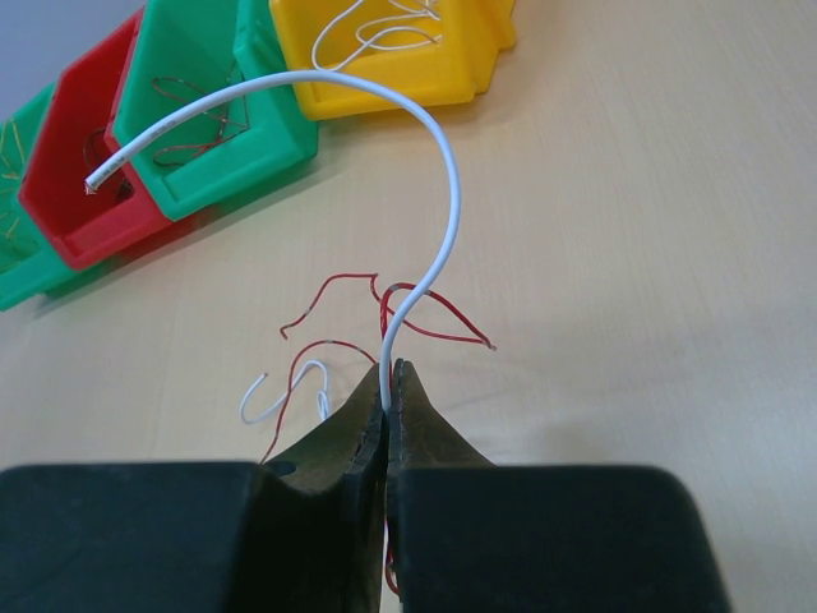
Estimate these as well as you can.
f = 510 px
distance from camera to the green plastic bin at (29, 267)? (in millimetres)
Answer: 416
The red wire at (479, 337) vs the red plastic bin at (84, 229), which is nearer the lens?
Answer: red wire
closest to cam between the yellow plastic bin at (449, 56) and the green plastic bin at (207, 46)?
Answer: yellow plastic bin
